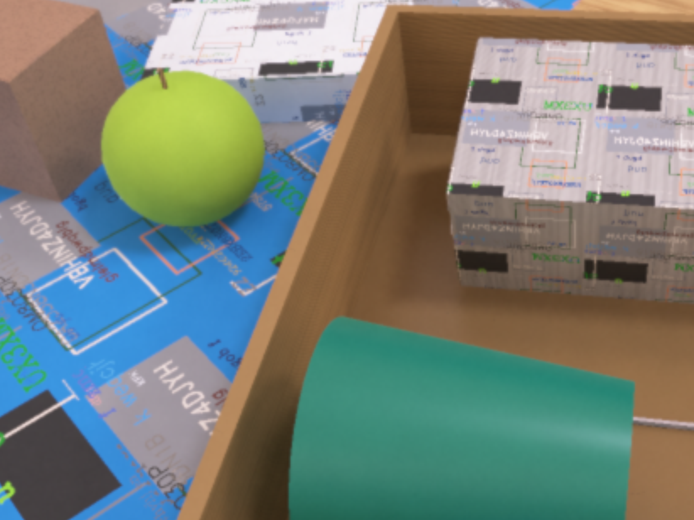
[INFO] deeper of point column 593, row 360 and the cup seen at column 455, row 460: point column 593, row 360
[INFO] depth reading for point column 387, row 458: 30.9 centimetres
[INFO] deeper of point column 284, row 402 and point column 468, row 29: point column 468, row 29
